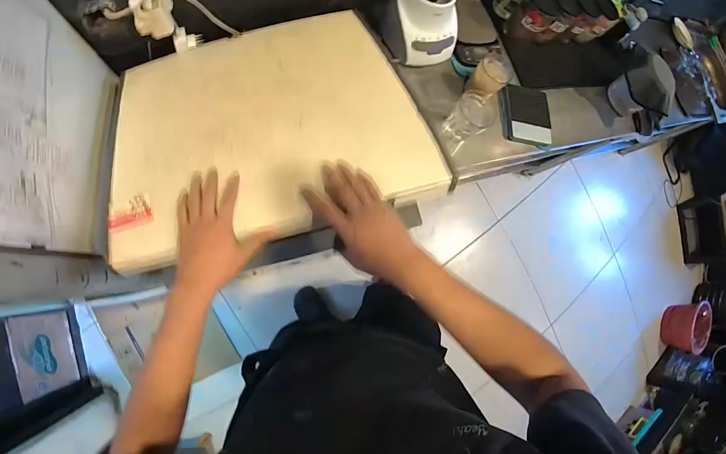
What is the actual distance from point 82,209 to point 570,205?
185.4 cm

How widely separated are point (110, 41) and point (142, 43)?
75 millimetres

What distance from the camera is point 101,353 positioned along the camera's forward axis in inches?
49.19

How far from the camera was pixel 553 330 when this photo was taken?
64.35 inches

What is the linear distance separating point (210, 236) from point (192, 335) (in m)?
0.14

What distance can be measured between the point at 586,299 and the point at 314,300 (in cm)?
140.8

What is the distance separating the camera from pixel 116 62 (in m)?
0.69

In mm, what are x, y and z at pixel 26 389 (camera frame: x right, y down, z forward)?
(-1558, 825, 1161)

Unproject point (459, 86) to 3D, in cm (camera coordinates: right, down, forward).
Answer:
(24.7, -33.3, 86.2)

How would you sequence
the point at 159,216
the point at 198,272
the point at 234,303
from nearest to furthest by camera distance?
the point at 198,272
the point at 159,216
the point at 234,303

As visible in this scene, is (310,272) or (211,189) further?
(310,272)

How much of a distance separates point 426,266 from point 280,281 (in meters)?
1.03

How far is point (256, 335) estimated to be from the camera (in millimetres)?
1413

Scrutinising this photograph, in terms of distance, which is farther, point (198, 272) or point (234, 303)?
point (234, 303)

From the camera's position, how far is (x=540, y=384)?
367mm

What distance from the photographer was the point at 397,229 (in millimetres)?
499

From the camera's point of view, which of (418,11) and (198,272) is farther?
(418,11)

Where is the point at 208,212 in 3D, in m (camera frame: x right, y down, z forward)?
(-0.212, -0.020, 0.493)

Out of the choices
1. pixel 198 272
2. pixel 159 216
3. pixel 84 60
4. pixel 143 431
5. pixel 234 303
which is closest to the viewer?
pixel 143 431

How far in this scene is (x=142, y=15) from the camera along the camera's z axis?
52.2 centimetres

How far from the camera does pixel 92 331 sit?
1267 millimetres

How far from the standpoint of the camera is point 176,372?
390mm

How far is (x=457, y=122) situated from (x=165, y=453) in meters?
0.78
